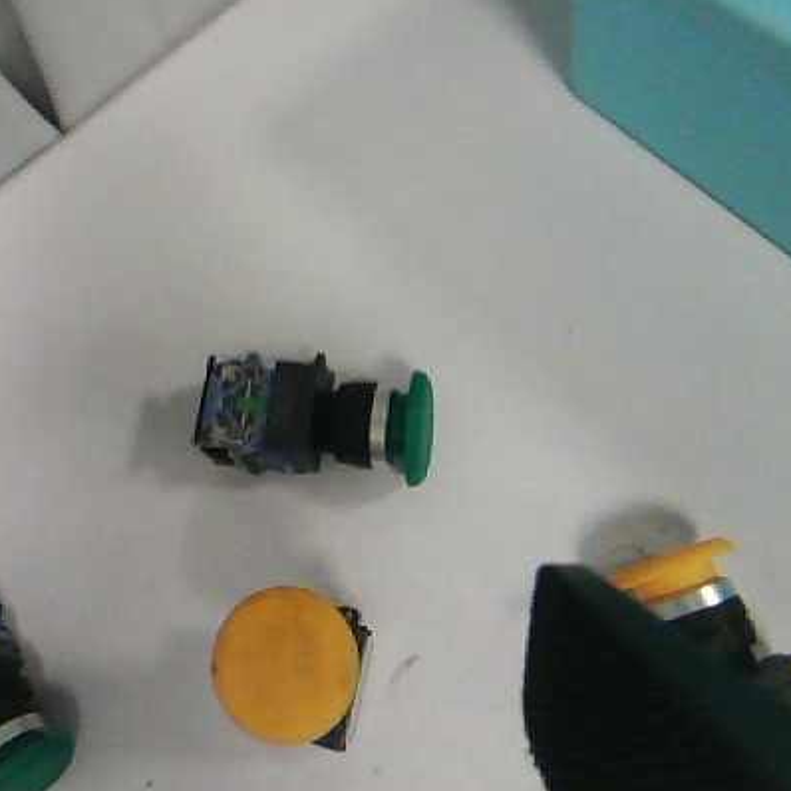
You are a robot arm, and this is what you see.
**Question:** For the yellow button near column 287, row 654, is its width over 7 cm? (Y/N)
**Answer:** N

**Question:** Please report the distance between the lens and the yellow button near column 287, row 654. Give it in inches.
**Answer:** 10.0 in

